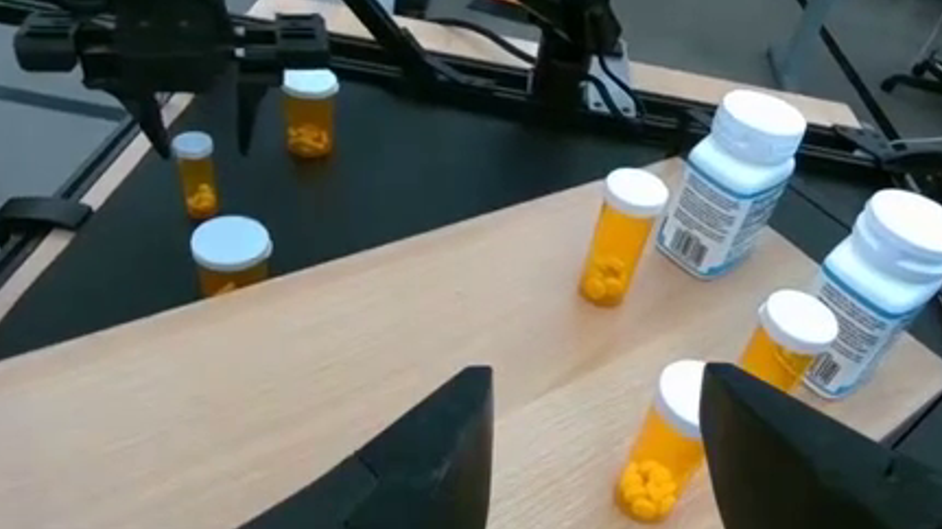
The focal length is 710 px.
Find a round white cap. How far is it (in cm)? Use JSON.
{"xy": [230, 241], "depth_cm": 42.9}
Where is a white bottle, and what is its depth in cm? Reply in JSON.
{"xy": [739, 165], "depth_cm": 31.7}
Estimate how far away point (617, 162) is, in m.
0.696
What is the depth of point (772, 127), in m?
0.306
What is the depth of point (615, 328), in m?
0.317
